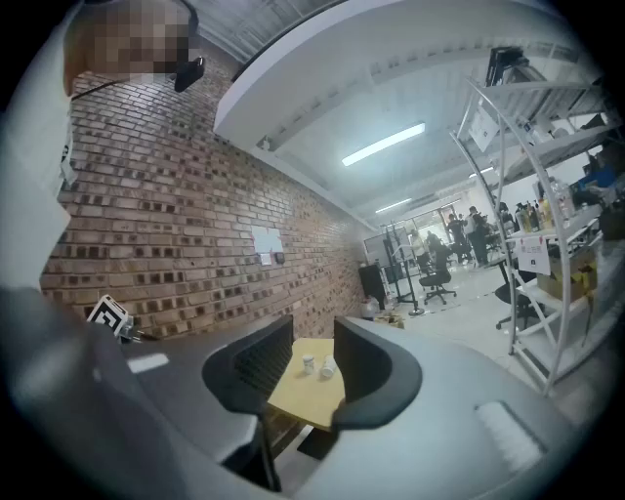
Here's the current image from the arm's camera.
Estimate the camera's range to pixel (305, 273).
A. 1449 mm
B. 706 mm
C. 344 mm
A.
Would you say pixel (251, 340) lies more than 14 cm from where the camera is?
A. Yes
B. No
B.
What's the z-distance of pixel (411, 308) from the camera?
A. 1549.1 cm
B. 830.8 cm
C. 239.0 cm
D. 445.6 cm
C.
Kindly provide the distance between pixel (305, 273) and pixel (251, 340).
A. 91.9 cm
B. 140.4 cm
B.
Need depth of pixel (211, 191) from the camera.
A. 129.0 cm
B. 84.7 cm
B.
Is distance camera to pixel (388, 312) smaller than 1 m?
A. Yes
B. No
B.
